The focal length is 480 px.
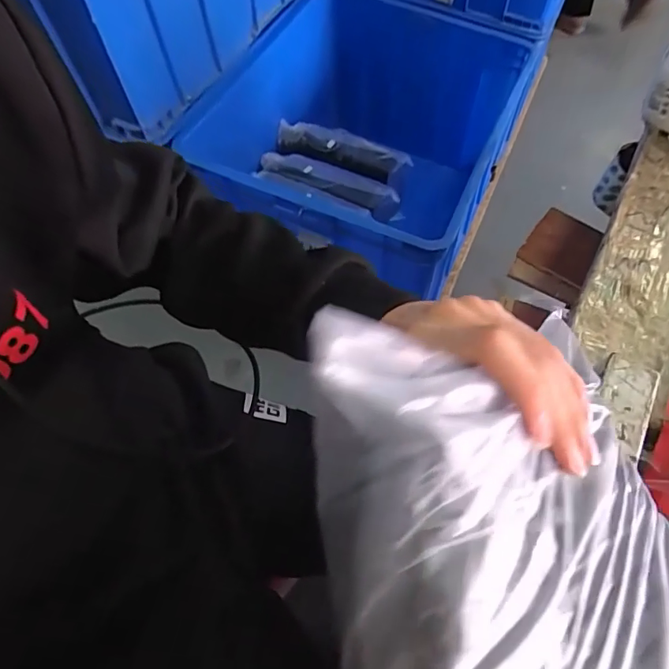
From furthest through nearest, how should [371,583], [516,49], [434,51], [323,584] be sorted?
[434,51] > [516,49] > [323,584] > [371,583]

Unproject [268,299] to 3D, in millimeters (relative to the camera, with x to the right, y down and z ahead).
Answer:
(-41, -22, 320)

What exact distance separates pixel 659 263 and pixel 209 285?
0.439 m

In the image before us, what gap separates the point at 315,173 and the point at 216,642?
2.916 feet

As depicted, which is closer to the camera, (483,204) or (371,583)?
(371,583)

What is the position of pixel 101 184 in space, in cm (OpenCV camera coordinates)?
(-11.6, -7.5, 26.1)

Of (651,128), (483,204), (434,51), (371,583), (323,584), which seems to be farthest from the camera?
(483,204)

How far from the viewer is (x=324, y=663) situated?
14.88 inches

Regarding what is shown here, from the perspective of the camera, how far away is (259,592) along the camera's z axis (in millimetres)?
403

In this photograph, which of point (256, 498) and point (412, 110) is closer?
point (256, 498)

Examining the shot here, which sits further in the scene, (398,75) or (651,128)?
(398,75)

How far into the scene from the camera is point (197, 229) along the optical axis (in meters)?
0.364

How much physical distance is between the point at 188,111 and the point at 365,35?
48.7cm

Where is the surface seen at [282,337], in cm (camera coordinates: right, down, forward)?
(-3.3, 0.3, 32.5)

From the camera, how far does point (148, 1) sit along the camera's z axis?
2.439 feet

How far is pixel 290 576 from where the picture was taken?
0.407 m

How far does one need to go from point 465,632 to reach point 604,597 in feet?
0.262

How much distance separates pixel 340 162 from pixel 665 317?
0.782 metres

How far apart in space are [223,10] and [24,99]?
2.678 feet

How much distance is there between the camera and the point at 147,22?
0.764 meters

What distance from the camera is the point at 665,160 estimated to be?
54.3cm

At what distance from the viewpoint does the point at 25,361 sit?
0.980 feet

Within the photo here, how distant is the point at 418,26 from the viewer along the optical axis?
3.574 ft
